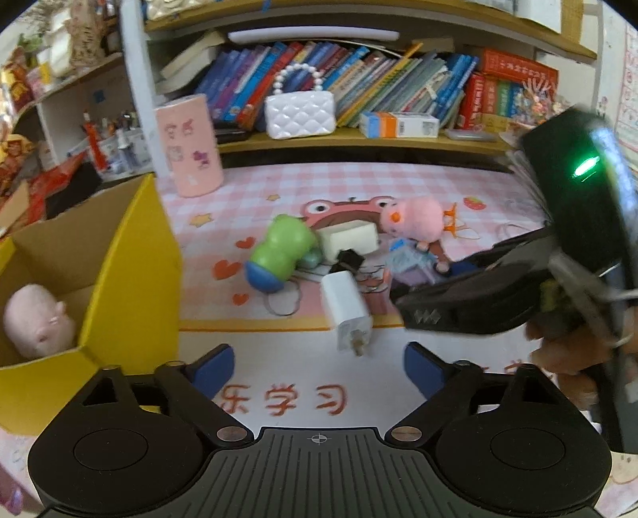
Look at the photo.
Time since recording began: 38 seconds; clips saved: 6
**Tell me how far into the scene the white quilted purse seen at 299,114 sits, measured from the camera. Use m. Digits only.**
0.478

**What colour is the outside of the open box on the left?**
Yellow

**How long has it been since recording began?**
38 seconds

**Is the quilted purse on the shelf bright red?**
No, the quilted purse on the shelf is white.

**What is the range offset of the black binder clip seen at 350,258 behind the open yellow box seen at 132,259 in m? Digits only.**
0.078

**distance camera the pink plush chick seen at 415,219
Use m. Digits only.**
0.309

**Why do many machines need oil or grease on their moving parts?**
Lubrication reduces friction, so the parts move smoothly and wear out more slowly.

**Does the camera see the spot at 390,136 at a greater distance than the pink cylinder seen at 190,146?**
Yes.

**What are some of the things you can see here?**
Books, a white purse, small toys, a yellow box, a pink tumbler and a gripper

